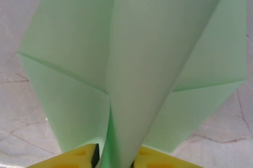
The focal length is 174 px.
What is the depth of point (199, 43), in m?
0.088
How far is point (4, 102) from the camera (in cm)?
10.5
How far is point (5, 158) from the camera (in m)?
0.119
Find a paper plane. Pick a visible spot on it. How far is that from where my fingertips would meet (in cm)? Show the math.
Where the fingertips would meet: at (112, 152), depth ~ 9.3 cm
Paper plane: at (147, 47), depth ~ 9.0 cm
Forward = object depth - fingertip depth = 9.0 - 9.3 = -0.3 cm
Right of the fingertips ~ 1.8 cm
Down from the fingertips ~ -5.6 cm
Distance = sqrt(forward**2 + right**2 + down**2) = sqrt((-0.3)**2 + 1.8**2 + (-5.6)**2) = 5.9 cm
